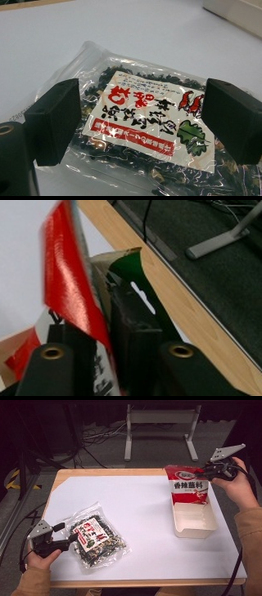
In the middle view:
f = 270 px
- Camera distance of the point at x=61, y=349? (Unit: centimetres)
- It's 7.0 cm away.
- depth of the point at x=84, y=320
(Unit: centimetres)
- That's 8.1 cm.
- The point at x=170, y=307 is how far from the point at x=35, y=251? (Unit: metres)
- Straight line: 0.208 m.
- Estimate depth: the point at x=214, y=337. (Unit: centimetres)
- Its depth is about 41.8 cm.
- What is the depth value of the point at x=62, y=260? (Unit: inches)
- Roughly 3.2 in from the viewpoint.
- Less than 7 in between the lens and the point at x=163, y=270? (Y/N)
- N
